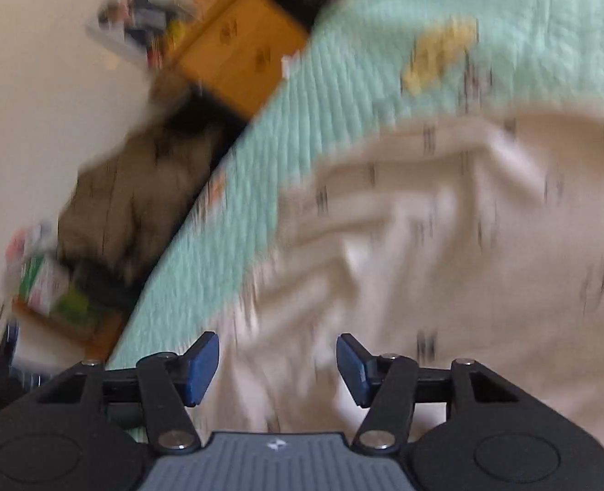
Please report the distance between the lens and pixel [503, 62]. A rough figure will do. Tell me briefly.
I'd estimate 7 in.
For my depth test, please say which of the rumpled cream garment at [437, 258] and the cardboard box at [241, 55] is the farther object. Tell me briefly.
The cardboard box is the farther one.
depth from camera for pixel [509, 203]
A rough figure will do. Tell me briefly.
Depth: 5 in.
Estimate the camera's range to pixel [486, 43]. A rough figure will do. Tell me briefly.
Around 8 in.
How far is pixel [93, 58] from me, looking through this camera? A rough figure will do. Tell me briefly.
Close to 47 in.
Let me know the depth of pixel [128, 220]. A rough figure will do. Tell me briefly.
The camera is 39 in from pixel [128, 220].
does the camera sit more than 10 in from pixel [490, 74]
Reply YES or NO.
NO.
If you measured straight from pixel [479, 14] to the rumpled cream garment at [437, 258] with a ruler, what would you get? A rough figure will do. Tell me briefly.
About 9 in.
